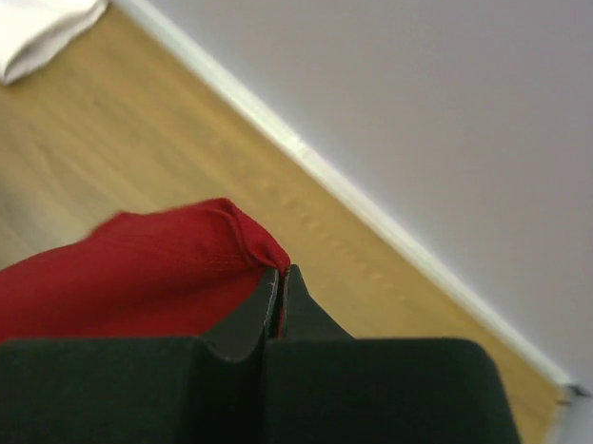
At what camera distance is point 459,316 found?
516 millimetres

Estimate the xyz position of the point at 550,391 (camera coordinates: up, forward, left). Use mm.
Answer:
(-234, 507, -352)

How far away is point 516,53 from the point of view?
0.297 m

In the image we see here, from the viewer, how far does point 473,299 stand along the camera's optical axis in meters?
0.533

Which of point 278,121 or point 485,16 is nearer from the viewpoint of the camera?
point 485,16

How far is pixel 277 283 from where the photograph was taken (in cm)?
12.3

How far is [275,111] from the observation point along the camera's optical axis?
0.560 metres

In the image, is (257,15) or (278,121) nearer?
(257,15)

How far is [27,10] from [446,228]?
62.0cm

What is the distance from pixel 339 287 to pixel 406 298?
98 mm

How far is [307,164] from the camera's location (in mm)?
552

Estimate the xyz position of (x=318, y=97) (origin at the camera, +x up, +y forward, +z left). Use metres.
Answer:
(0.161, 0.483, -0.028)

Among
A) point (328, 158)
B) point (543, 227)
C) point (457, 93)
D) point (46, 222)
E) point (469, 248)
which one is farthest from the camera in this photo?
point (328, 158)

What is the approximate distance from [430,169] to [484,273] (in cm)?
17.2

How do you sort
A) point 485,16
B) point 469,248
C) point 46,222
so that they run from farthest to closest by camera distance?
point 469,248 → point 46,222 → point 485,16

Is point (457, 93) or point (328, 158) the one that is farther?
point (328, 158)

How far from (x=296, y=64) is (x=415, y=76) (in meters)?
0.161

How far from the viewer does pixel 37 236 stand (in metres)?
0.422

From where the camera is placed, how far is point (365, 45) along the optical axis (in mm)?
383

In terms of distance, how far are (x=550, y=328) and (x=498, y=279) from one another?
94 mm

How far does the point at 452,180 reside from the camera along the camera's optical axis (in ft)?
1.403

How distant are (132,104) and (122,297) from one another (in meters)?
0.462

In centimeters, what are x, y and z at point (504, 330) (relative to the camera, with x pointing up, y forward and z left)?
(-15.5, 52.7, -29.7)
